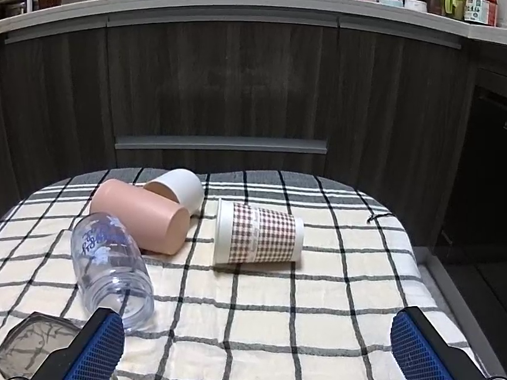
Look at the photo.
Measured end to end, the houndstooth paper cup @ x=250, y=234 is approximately 9.2 cm.
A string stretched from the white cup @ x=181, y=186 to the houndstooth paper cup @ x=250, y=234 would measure 12.2 cm.
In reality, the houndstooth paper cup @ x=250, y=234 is 5.7 cm wide.
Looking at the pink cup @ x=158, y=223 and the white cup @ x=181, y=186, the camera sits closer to the pink cup.
